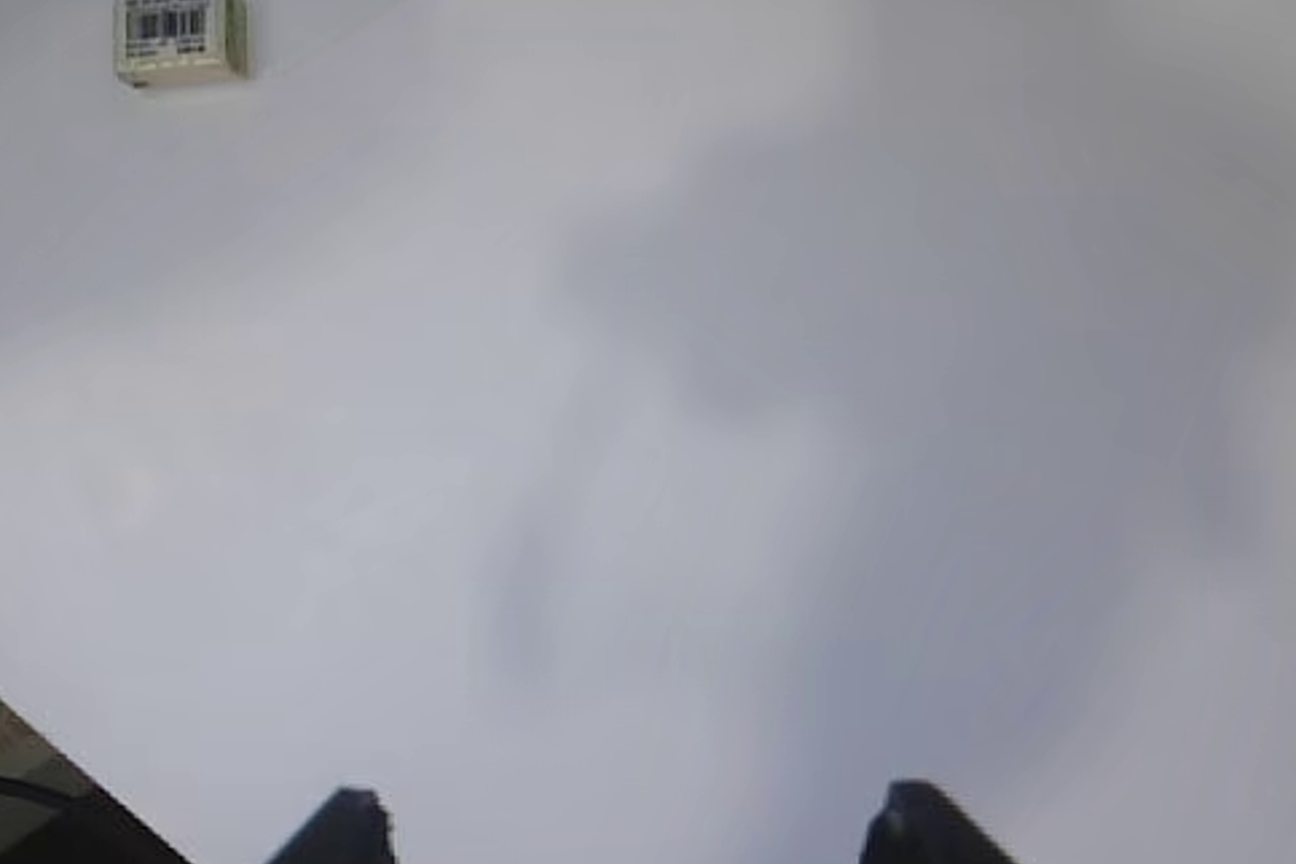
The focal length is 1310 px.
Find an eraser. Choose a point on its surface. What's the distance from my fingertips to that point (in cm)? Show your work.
Where the fingertips would meet: at (620, 825), depth ≈ 12.1 cm
Eraser: at (181, 33), depth ≈ 34.9 cm
Ahead = object depth - fingertip depth = 34.9 - 12.1 = 22.8 cm
Right of the fingertips ≈ -11.8 cm
Down from the fingertips ≈ -16.1 cm
Straight-line distance = √(ahead² + right² + down²) = √(22.8² + (-11.8)² + (-16.1)²) = 30.3 cm
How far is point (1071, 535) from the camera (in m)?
0.313
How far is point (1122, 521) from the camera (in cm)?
31.1
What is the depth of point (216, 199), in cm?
35.8
